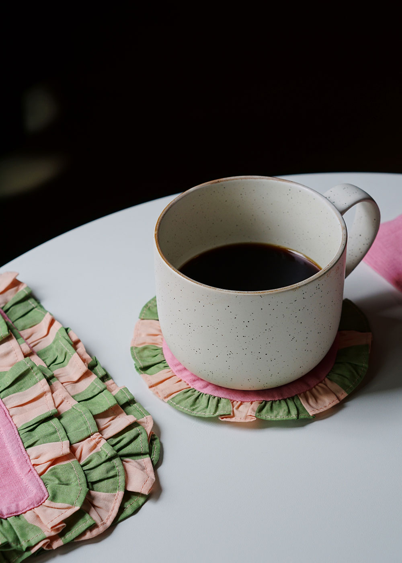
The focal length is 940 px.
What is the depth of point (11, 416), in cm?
46.4
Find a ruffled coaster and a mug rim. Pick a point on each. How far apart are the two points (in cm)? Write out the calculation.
Ruffled coaster: pixel (254, 402), depth ≈ 47.3 cm
Mug rim: pixel (263, 290), depth ≈ 43.6 cm
Offset in the image plane ≈ 5.6 cm
Depth offset = 47.3 - 43.6 = 3.7 cm
Total distance = sqrt(offset in the image plane^2 + depth offset^2) = sqrt(5.6^2 + 3.7^2) = 6.7 cm
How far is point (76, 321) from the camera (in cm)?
53.2
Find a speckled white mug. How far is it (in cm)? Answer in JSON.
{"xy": [258, 316], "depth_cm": 43.2}
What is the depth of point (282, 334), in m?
0.442
